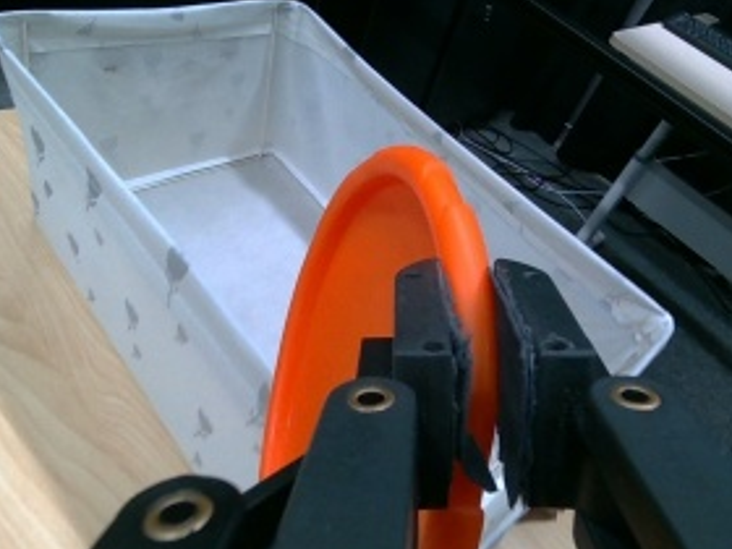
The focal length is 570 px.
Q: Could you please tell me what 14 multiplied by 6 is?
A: It is 84.
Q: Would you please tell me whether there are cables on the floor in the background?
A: Yes, there are tangled cables on the floor in the background.
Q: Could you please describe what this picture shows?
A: A black robotic gripper is holding an orange, rimmed, plate-like object by its edge beside a white fabric bin with a leaf-like pattern on a wooden surface.
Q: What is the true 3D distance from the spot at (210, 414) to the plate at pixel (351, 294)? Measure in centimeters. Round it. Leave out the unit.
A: 18
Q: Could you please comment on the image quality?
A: The image is somewhat soft and low in detail, but the main objects are clear.
